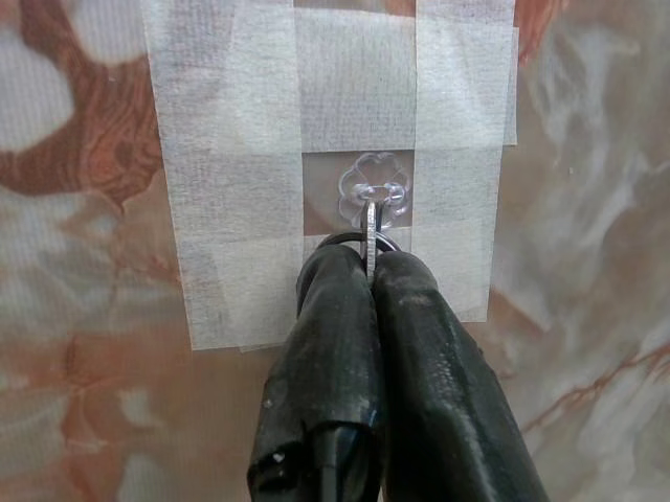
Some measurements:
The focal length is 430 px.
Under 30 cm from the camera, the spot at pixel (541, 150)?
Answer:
Yes.
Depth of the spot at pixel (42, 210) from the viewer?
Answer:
Around 9.7 cm.
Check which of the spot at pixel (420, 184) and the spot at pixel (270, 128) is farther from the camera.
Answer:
The spot at pixel (420, 184).
